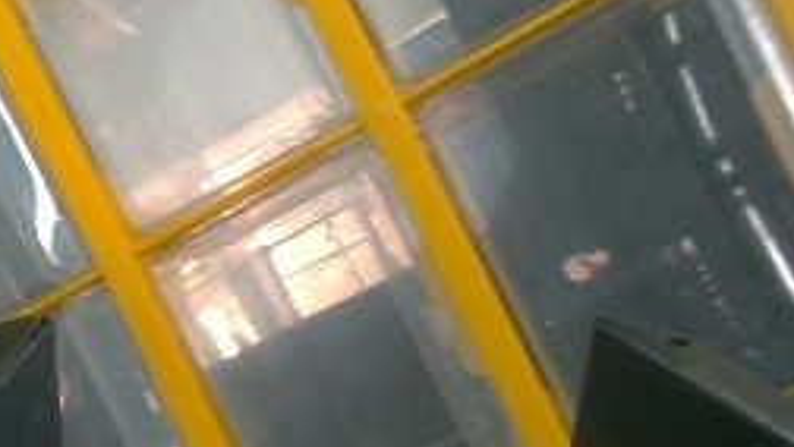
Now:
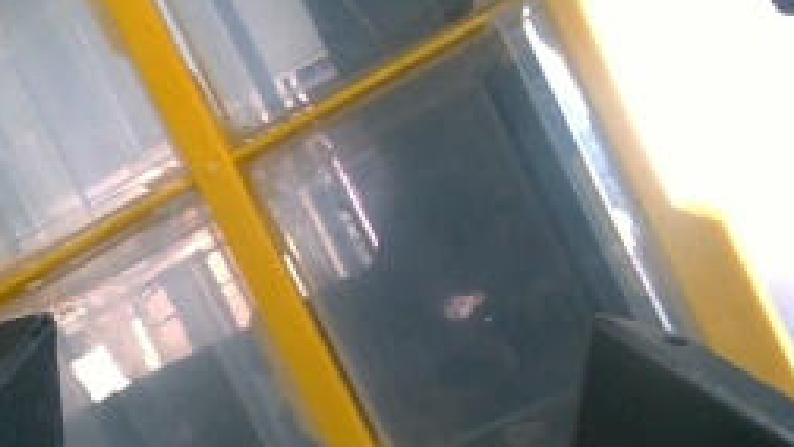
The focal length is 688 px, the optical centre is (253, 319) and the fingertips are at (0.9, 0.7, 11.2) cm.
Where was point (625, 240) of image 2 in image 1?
out of view
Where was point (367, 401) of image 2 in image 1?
[533, 338]
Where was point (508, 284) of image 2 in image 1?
[686, 215]
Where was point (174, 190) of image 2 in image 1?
[341, 133]
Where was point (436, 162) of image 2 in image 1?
[615, 92]
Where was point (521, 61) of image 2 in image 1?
out of view
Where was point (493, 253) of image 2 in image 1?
[669, 183]
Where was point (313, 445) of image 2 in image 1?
[479, 380]
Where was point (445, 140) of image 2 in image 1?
[625, 70]
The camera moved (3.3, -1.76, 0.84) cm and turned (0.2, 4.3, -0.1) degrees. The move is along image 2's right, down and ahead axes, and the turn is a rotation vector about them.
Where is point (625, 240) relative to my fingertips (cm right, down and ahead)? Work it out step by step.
In image 1: out of view, so can't triangulate
Estimated depth ≈ 16.0 cm
Right of the camera = (x - centre x) · depth / focal length = (625 - 253) · 16.0 / 688 = 8.7 cm
Down from the camera = (y - centre y) · depth / focal length = (240 - 319) · 16.0 / 688 = -1.8 cm
From the fingertips = (right, down, depth) - fingertips = (8.7, -1.8, 16.0) - (0.9, 0.7, 11.2) = (7.8, -2.5, 4.8) cm
If I closed now, would that point be between the fingertips? no
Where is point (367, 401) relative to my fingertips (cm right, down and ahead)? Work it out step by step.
In image 1: (533, 338)
Lens distortion: small
With the camera's turn undone = (533, 338) rotated by (-0.2, -4.3, 0.1) degrees = (474, 340)
Disparity in x = 474 - 367 = 107 px
Pixels from centre = 474 - 253 = 221 px
Depth = (focal length · move right - pixels from centre · move ahead) / disparity = (688 · 3.3 - 221 · 0.84) / 107 = (2270.4 - 185.64) / 107 = 2084.76 / 107 = 19.5 cm
Right of the camera = (x - centre x) · depth / focal length = (367 - 253) · 19.5 / 688 = 3.2 cm
Down from the camera = (y - centre y) · depth / focal length = (401 - 319) · 19.5 / 688 = 2.3 cm
From the fingertips = (right, down, depth) - fingertips = (3.2, 2.3, 19.5) - (0.9, 0.7, 11.2) = (2.3, 1.6, 8.3) cm
If I closed now, would that point be between the fingertips? no
